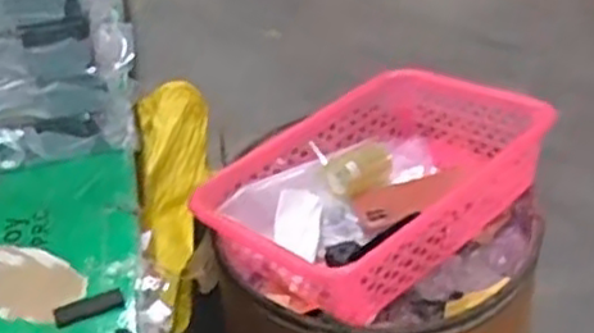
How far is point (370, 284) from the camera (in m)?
0.869
